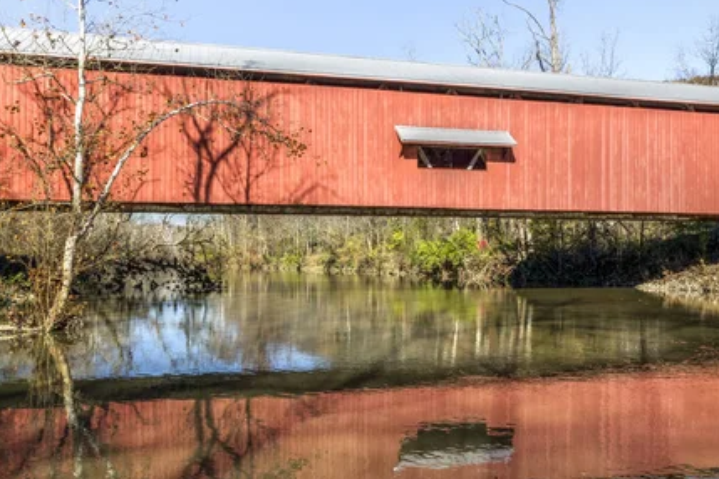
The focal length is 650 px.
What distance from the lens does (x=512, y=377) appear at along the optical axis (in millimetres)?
8527

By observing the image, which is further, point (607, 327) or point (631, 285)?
point (631, 285)

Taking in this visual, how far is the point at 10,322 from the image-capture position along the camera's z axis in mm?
12457

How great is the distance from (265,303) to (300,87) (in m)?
7.06

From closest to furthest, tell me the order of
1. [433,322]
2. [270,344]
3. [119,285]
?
[270,344], [433,322], [119,285]

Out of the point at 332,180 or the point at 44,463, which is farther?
the point at 332,180

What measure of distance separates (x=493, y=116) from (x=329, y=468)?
541 inches

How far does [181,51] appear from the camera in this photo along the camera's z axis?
51.8 feet

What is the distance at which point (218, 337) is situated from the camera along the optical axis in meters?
12.5

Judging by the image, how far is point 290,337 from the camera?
40.9ft

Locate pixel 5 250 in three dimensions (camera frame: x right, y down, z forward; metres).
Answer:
(-9.20, 0.28, 16.74)

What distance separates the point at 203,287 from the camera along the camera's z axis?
80.9 ft

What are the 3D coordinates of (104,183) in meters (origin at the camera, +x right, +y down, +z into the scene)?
(-5.68, -1.25, 14.46)

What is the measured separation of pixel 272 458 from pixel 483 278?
22044mm

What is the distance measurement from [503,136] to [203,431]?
1297 cm

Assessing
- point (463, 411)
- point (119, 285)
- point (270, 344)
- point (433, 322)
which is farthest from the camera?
point (119, 285)

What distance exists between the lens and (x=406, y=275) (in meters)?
34.9

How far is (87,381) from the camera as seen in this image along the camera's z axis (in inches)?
326

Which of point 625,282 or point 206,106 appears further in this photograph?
point 625,282

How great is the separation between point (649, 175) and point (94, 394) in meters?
16.2

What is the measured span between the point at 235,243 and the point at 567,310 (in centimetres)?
3707

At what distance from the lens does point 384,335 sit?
12.7 metres

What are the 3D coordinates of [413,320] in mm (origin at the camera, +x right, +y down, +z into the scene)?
(1253, 1908, 15224)
